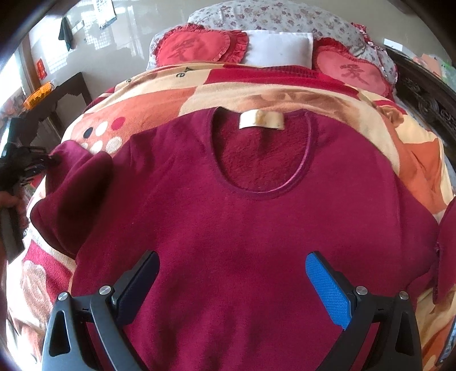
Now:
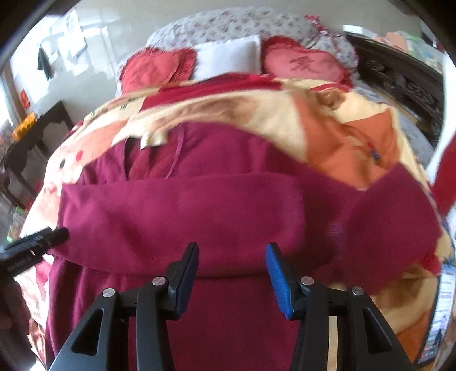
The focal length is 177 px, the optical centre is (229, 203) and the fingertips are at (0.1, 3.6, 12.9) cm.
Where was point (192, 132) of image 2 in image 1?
[323, 126]
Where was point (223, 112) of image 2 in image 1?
[334, 111]
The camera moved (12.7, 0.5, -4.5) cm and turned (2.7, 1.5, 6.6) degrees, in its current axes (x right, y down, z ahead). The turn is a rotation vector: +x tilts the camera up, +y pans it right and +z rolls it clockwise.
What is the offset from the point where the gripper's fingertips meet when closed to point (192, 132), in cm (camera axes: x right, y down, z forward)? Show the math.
In image 1: (323, 126)
Lens distortion: too large to triangulate
Depth ≈ 20.2 cm
Right of the camera ≈ -4.5 cm
Down from the camera ≈ -8.7 cm
Offset = (right, down, depth) − fingertips = (-4.5, -8.7, 20.2) − (0.1, 3.6, 12.9) = (-4.6, -12.3, 7.3) cm
Between the fingers? no
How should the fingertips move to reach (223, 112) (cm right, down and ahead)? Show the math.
In image 1: (334, 111)
Lens distortion: too large to triangulate
Depth ≈ 23.0 cm
Right of the camera ≈ -0.8 cm
Down from the camera ≈ -13.0 cm
Offset = (right, down, depth) − fingertips = (-0.8, -13.0, 23.0) − (0.1, 3.6, 12.9) = (-0.9, -16.6, 10.1) cm
Between the fingers? no
